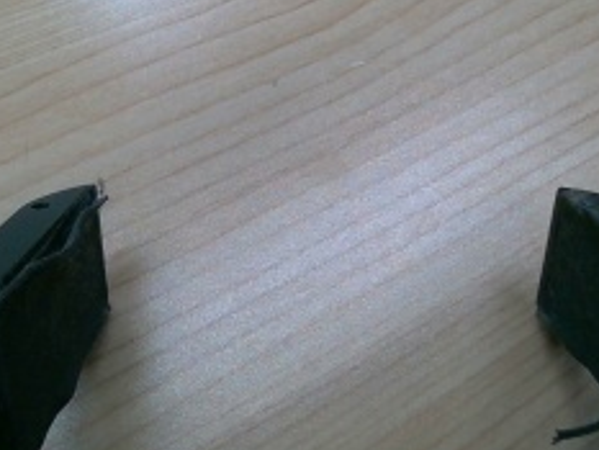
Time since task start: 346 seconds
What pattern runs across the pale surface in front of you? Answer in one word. Woodgrain
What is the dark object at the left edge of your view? A gripper finger
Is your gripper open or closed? It is open
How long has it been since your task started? 346 seconds
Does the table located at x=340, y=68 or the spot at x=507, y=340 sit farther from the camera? table located at x=340, y=68
